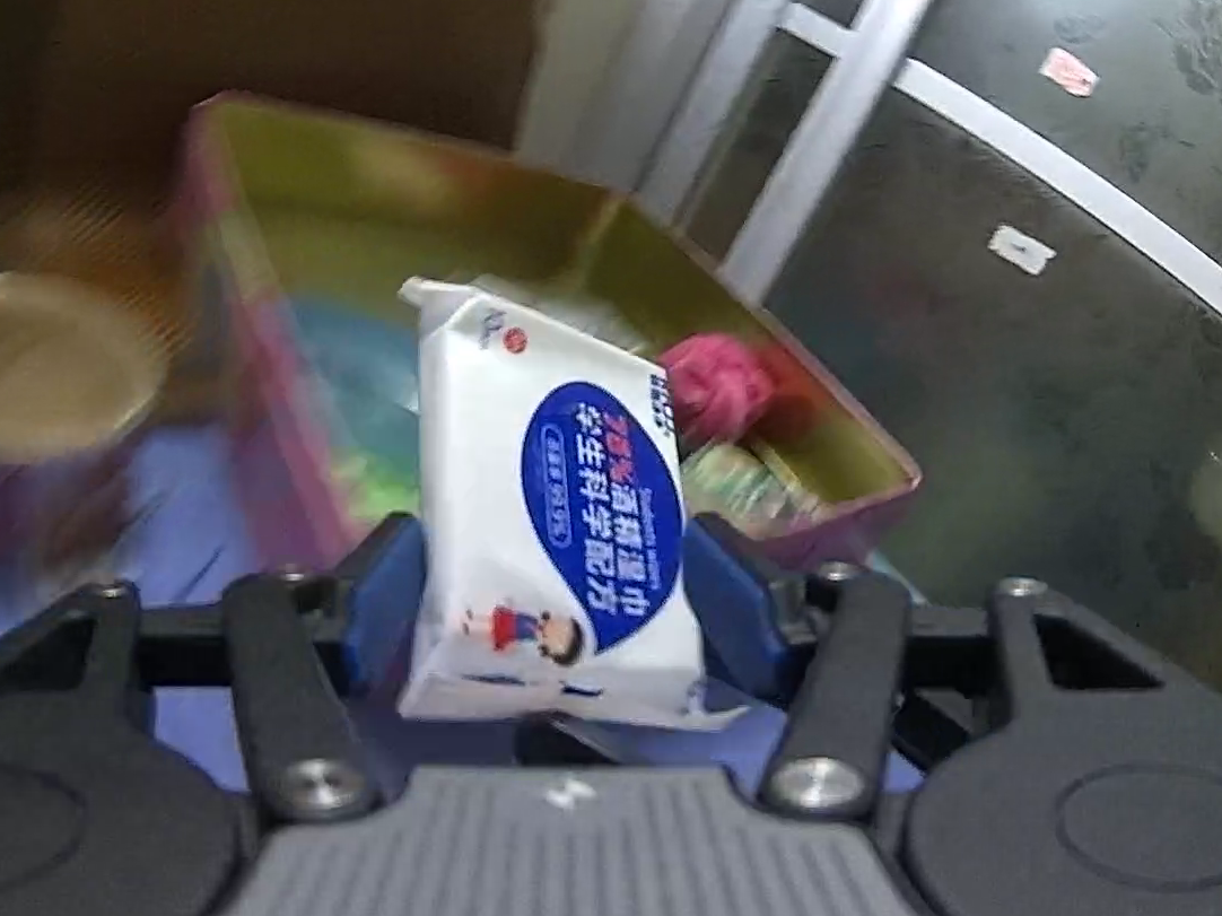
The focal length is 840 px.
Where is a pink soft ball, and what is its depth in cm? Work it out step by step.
Position in the image: (719, 389)
Endpoints: (708, 333), (733, 441)
Span in the image = √((733 - 708)² + (441 - 333)²) = 111 px
Physical span ≈ 6.3 cm
Depth = focal length × physical span / span in the image = 840 × 6.3 / 111 = 47.7 cm
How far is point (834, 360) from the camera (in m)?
0.56
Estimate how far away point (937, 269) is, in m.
0.51
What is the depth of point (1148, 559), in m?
0.41
